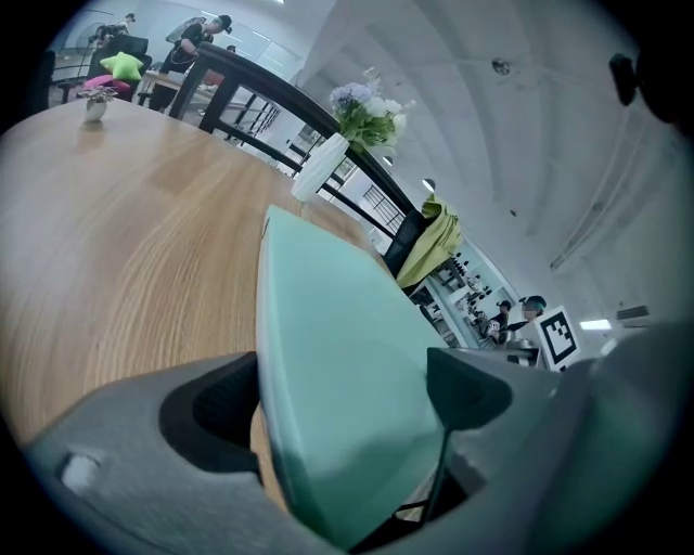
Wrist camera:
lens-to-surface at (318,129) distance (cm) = 49.3
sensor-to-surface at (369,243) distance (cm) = 65.2
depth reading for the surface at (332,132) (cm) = 50.6
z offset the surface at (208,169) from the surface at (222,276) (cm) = 8.3
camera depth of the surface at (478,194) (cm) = 413.5
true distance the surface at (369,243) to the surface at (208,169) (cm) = 56.2
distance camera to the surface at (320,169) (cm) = 38.3
